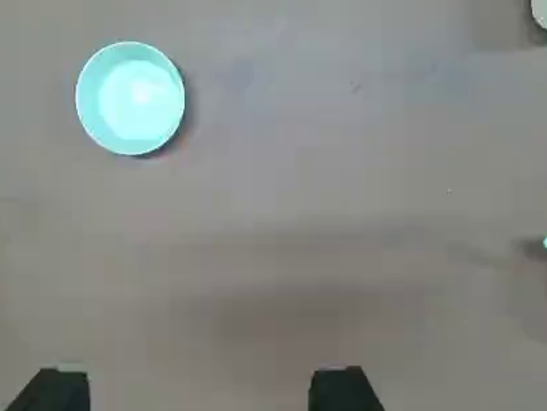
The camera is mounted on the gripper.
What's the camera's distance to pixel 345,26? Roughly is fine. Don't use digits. Twenty-three inches
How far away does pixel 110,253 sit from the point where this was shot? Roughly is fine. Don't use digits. Twenty-four inches
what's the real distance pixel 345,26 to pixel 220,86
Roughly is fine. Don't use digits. Six inches
